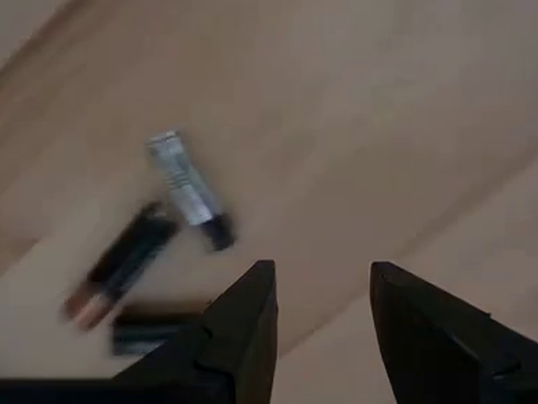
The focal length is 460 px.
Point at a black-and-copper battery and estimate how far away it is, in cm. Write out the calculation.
Location: (115, 274)
Edge pixels: (105, 252), (138, 280)
Span in pixels = sqrt((138 - 105)^2 + (280 - 252)^2) = 43 px
Real span ≈ 1.5 cm
Depth = focal length * real span / span in pixels = 460 * 1.5 / 43 = 16.0 cm
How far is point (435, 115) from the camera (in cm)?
15.3
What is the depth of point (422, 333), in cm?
7.7
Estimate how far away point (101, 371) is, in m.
0.171
